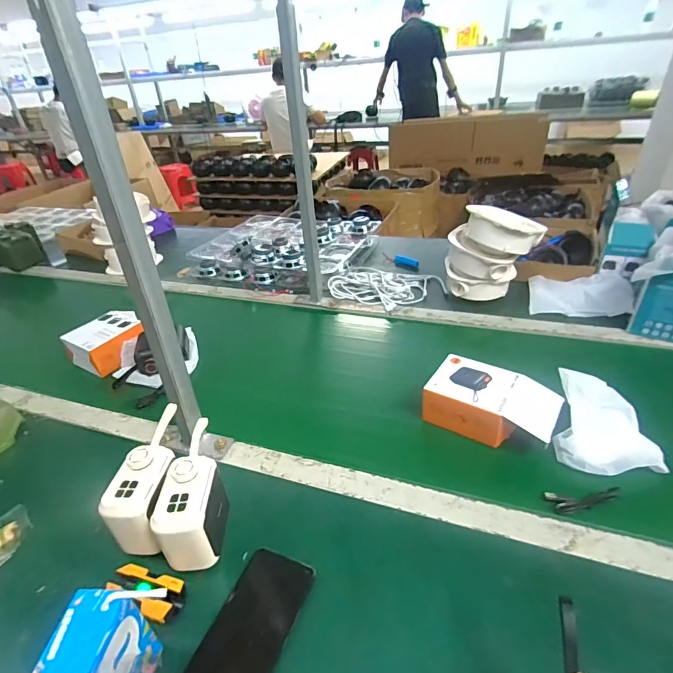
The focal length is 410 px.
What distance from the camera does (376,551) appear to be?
1.448 ft

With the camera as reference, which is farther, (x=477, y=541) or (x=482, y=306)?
(x=482, y=306)

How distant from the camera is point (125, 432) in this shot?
0.636 m

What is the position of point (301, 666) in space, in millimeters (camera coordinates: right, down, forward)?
(-31, 293, 362)

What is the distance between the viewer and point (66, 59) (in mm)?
337

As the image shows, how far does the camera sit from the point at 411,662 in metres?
0.359

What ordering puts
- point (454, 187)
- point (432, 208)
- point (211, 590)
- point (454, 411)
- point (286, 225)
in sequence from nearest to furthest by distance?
point (211, 590) → point (454, 411) → point (286, 225) → point (432, 208) → point (454, 187)

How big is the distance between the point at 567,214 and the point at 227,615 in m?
2.133

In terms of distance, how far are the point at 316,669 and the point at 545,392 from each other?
1.441 feet

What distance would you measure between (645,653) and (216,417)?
0.664 metres

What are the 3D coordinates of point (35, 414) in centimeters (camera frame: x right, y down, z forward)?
(-50.8, 13.2, 68.8)

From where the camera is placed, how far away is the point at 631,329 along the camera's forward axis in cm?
77.5

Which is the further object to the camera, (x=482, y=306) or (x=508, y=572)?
(x=482, y=306)

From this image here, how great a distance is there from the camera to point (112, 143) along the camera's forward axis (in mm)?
387

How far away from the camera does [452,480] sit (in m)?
0.668

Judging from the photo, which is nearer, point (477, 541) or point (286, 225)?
point (477, 541)

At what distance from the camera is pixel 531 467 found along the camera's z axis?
55.4cm

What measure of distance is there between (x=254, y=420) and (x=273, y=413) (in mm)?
36

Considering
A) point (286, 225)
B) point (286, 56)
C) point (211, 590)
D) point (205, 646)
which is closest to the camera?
point (205, 646)

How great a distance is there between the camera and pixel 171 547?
420 millimetres

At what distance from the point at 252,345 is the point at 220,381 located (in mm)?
119

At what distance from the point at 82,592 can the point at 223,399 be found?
0.477 meters

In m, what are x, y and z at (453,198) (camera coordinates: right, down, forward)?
(0.629, -0.744, 2.190)
